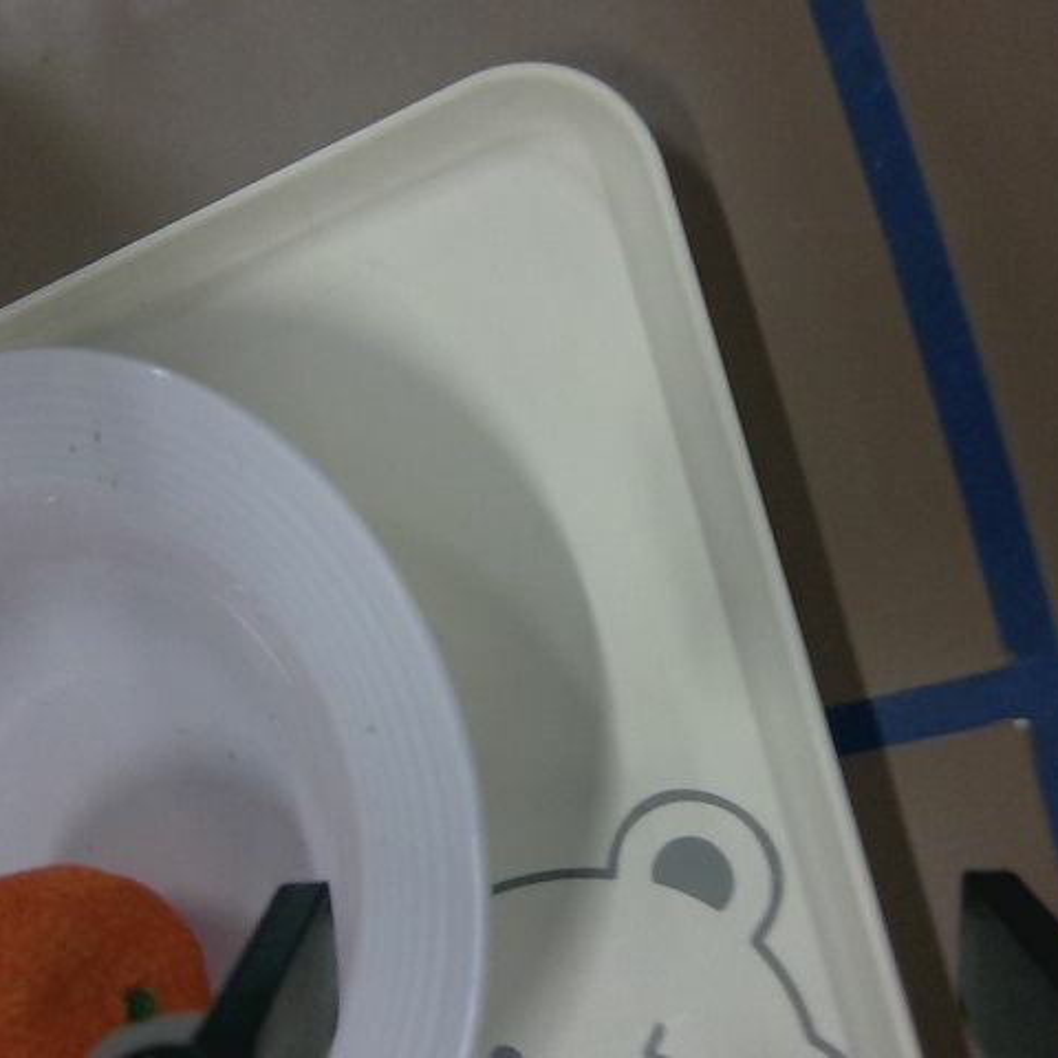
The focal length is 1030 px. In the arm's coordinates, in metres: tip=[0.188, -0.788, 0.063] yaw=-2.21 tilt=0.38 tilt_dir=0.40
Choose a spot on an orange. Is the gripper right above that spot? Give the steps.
Orange: at (27, 964)
Spot straight below the gripper: (706, 828)
Error right in the image ≈ -0.121 m
Error up in the image ≈ -0.020 m
Image right, in the arm's axes = (cos(yaw), sin(yaw)) = (cos(-2.21), sin(-2.21)) = (-0.597, -0.803)
Image up, in the arm's axes = (-sin(yaw), cos(yaw)) = (0.803, -0.597)
Move = error right × image right + error up × image up = -0.121 × (-0.597, -0.803) + (-0.020) × (0.803, -0.597) = (0.056, 0.109) m
Target = tip + move = (0.188, -0.788) + (0.056, 0.109) = (0.244, -0.679) m
Length of the move = √(0.056² + 0.109²) = 0.123 m
Lined up (within 0.02 m)? 0.123 ≥ 0.02, so no
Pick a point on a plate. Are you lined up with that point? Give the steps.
Plate: at (146, 660)
Spot straight below the gripper: (706, 828)
Error right in the image ≈ -0.132 m
Error up in the image ≈ 0.035 m
Image right, in the arm's axes = (cos(yaw), sin(yaw)) = (cos(-2.21), sin(-2.21)) = (-0.597, -0.803)
Image up, in the arm's axes = (-sin(yaw), cos(yaw)) = (0.803, -0.597)
Move = error right × image right + error up × image up = -0.132 × (-0.597, -0.803) + 0.035 × (0.803, -0.597) = (0.107, 0.085) m
Target = tip + move = (0.188, -0.788) + (0.107, 0.085) = (0.295, -0.703) m
Length of the move = √(0.107² + 0.085²) = 0.137 m
Lined up (within 0.02 m)? 0.137 ≥ 0.02, so no
